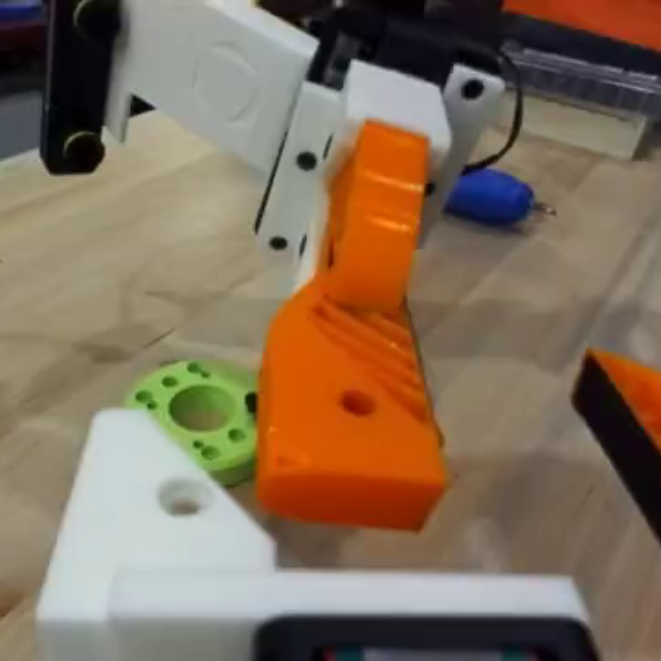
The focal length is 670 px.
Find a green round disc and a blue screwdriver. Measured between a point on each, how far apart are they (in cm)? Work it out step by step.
Green round disc: at (193, 393), depth ≈ 39.5 cm
Blue screwdriver: at (491, 199), depth ≈ 59.5 cm
Gap in the image plane ≈ 28.8 cm
Depth gap = 59.5 - 39.5 = 20.0 cm
Distance = √(gap in the image plane² + depth gap²) = √(28.8² + 20.0²) = 35.1 cm
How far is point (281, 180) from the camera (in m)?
0.270
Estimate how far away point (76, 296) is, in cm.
49.1
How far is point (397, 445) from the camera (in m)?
0.140
